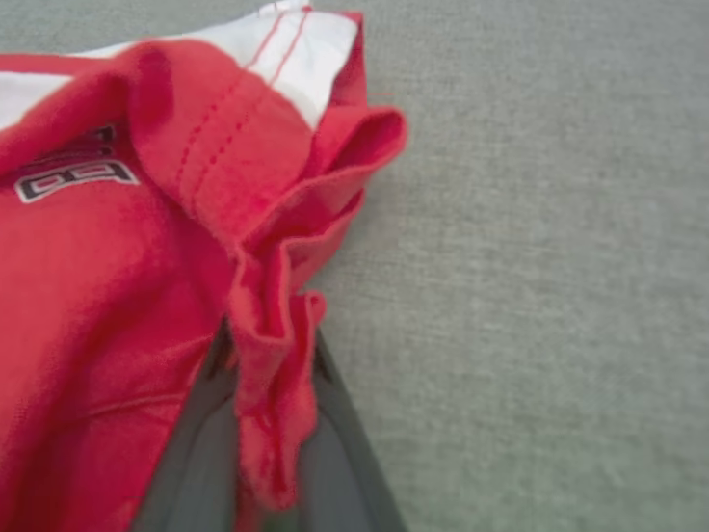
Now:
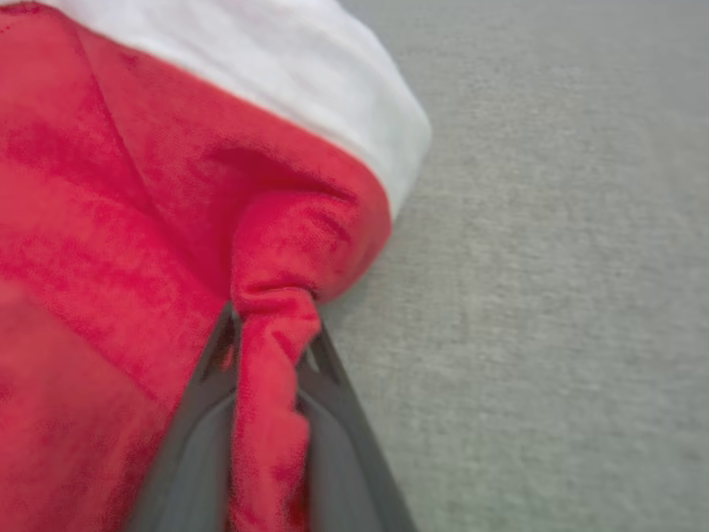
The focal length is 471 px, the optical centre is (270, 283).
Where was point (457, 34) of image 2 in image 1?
[695, 125]
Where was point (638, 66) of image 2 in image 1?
out of view
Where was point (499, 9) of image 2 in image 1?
out of view
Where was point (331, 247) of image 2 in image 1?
moved
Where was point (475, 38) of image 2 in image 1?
out of view
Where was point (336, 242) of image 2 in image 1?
moved
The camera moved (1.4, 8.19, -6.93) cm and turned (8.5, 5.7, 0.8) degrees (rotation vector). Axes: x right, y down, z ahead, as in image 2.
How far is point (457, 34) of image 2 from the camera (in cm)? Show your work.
Match in image 1: (695, 125)
Lens distortion: too large to triangulate
Depth by eye ~ 19.5 cm
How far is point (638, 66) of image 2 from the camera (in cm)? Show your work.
Match in image 1: out of view, so can't triangulate
Depth by eye ~ 17.4 cm
